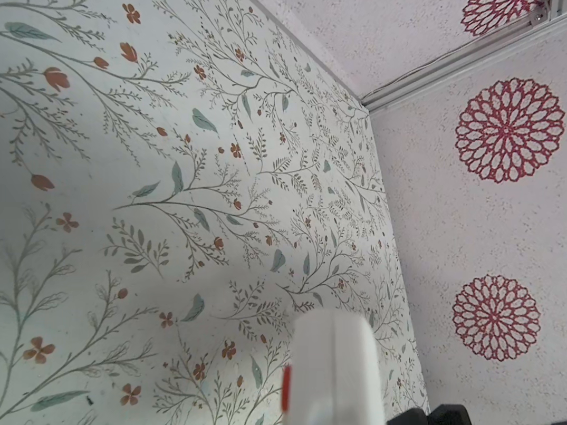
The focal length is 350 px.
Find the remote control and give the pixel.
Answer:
(329, 365)

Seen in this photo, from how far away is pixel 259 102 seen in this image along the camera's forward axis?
0.479 metres

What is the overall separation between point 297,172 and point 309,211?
0.055m

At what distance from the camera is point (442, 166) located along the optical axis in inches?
31.21

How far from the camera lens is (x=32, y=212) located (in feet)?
0.787

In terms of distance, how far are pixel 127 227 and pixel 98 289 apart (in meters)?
0.049

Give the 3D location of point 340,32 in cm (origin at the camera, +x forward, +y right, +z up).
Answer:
(69.3, 11.2, 31.6)

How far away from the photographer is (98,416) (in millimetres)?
230

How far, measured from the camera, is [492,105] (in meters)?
0.738

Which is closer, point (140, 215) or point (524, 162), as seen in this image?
point (140, 215)

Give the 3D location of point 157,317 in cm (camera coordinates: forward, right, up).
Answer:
(28.1, -9.4, -7.6)

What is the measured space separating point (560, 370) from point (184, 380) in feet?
2.371

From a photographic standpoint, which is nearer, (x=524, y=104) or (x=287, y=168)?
(x=287, y=168)

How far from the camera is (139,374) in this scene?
0.257m

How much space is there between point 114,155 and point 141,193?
0.031m

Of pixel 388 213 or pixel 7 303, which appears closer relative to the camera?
pixel 7 303

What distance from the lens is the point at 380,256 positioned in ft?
2.239

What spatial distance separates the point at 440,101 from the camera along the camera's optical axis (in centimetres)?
80.9
